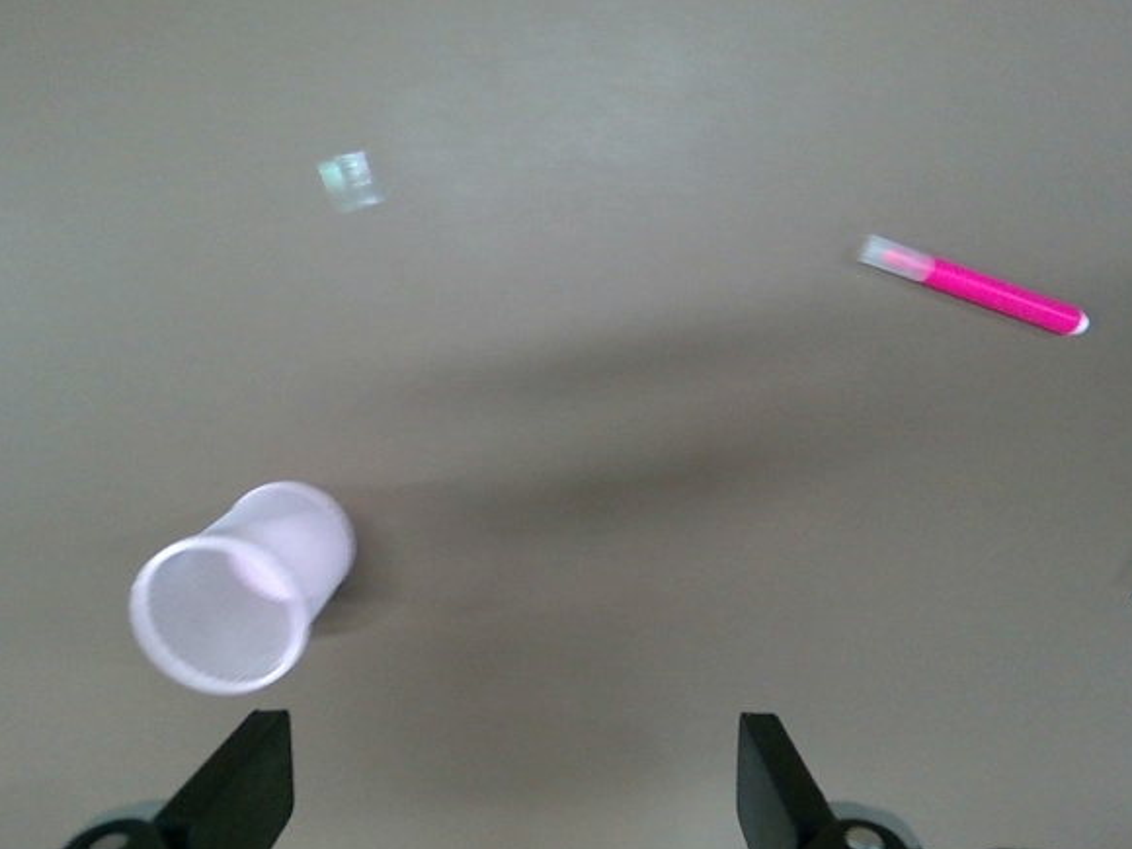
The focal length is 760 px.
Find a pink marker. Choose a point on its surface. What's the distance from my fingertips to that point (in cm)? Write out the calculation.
Where the fingertips would meet: pixel (518, 729), depth ≈ 16.4 cm
Pink marker: pixel (957, 280), depth ≈ 41.0 cm
Ahead = object depth - fingertip depth = 41.0 - 16.4 = 24.6 cm
Right of the fingertips ≈ 22.3 cm
Down from the fingertips ≈ -15.1 cm
Distance = √(ahead² + right² + down²) = √(24.6² + 22.3² + (-15.1)²) = 36.5 cm
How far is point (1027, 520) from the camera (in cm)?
45.8
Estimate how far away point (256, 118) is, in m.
0.40
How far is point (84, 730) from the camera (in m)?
0.53
